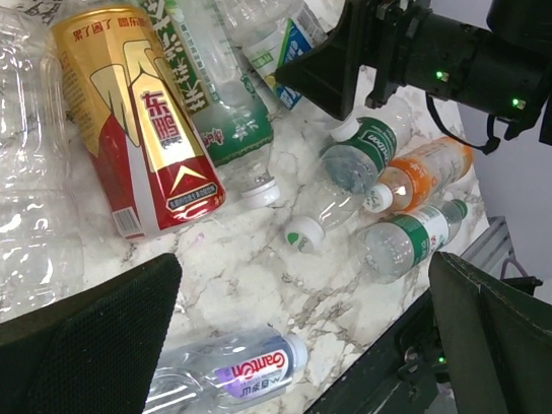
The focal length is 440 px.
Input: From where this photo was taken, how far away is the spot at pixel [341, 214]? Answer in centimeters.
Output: about 48.7 centimeters
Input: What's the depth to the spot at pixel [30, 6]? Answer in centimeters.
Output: about 30.7 centimeters
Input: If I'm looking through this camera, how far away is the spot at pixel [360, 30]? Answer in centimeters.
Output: about 30.0 centimeters
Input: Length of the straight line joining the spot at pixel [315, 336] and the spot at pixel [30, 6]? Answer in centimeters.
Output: about 35.4 centimeters
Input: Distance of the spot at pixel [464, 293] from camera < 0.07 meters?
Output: no
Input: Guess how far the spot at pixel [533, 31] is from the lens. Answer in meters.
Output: about 0.260 meters
